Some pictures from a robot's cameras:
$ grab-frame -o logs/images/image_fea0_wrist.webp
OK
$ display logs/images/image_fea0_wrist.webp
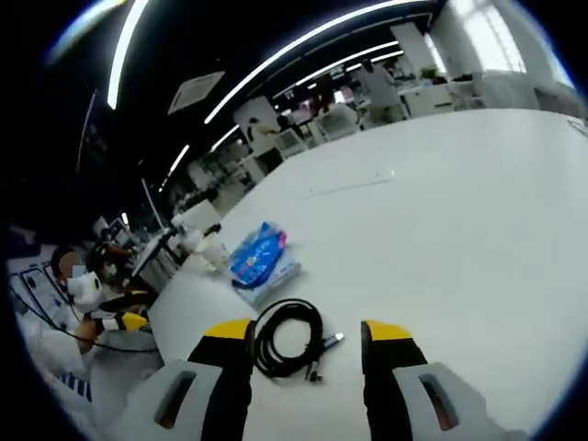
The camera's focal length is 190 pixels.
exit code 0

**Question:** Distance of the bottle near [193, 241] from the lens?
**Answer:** Roughly 0.441 m from the viewpoint.

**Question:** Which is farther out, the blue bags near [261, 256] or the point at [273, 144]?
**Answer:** The more distant is the point at [273, 144].

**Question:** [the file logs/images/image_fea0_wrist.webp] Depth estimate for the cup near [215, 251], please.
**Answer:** Maybe 0.420 m.

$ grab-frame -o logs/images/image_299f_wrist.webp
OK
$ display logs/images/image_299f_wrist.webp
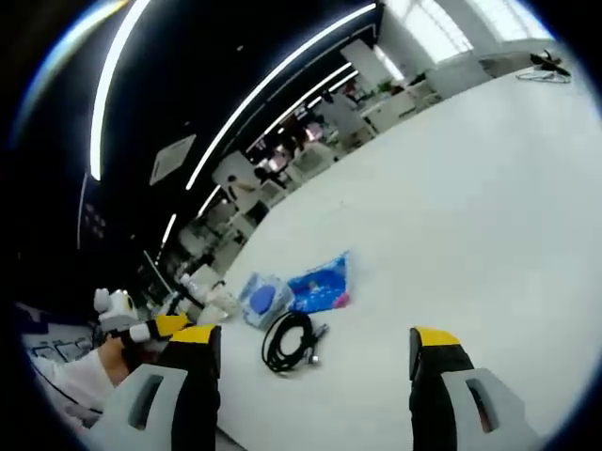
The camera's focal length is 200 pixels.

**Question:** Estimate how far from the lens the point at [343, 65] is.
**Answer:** Looks like 4.000 m.

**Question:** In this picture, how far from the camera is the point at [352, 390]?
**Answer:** 0.162 m from the camera.

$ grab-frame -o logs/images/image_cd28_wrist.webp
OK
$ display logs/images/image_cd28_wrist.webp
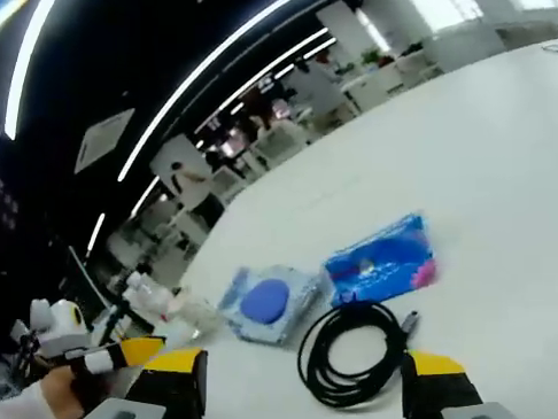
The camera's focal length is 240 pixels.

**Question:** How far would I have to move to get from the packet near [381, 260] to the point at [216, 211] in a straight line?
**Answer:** Straight line: 3.353 m.

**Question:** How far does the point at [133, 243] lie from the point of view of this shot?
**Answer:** 4.719 m.

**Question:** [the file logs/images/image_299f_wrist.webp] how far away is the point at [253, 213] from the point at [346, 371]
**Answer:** Straight line: 3.563 m.

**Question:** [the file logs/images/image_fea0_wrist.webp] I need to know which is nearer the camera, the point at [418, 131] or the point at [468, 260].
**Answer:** The point at [468, 260] is closer.

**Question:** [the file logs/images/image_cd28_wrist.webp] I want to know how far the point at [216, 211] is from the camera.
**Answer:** Roughly 3.449 m from the viewpoint.

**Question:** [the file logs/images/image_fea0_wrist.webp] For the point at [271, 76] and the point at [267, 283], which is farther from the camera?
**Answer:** The farther one is the point at [271, 76].

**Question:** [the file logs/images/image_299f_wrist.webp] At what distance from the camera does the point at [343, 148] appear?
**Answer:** I'd estimate 2.724 m.

